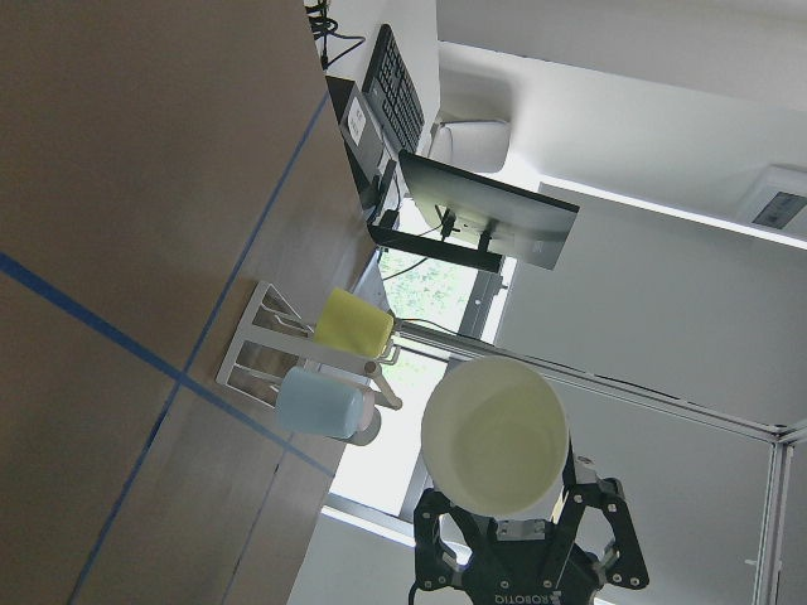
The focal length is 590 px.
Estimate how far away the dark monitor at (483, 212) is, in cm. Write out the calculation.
Actual span ~ 31.6 cm
Edge pixels: (409, 189), (566, 239)
Apparent span = sqrt((566 - 409)**2 + (239 - 189)**2) = 165 px
Depth = focal length * actual span / apparent span = 590 * 31.6 / 165 = 113.0 cm
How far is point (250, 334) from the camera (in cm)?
68.2
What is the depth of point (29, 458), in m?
0.433
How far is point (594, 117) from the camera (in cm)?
234.8
